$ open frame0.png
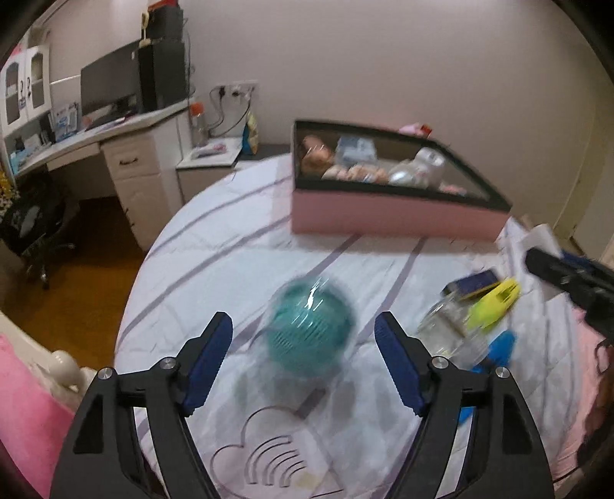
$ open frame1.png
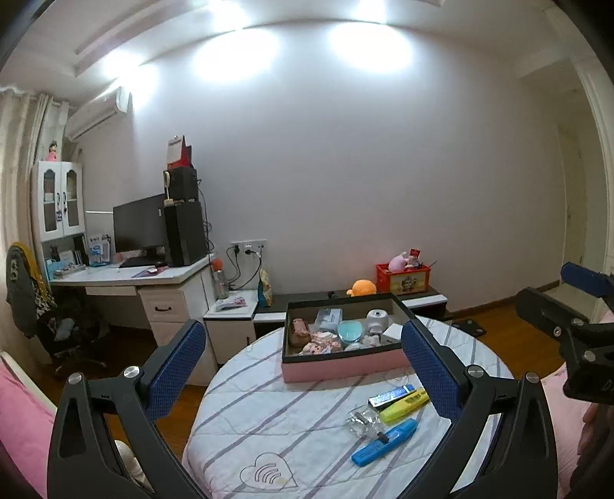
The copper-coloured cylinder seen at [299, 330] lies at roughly 19 inches from the camera.
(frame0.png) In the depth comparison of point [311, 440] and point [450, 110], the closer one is point [311, 440].
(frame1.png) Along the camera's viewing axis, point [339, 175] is 57 inches out.
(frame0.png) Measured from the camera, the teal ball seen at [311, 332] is 4 inches away.
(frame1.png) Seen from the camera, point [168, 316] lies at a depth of 43 inches.
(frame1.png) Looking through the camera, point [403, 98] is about 53 inches away.
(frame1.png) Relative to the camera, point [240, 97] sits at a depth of 53 inches.
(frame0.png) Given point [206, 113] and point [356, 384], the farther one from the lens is point [206, 113].
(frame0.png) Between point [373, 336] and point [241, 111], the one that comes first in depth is point [373, 336].
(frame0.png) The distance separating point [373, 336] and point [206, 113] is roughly 56 inches.
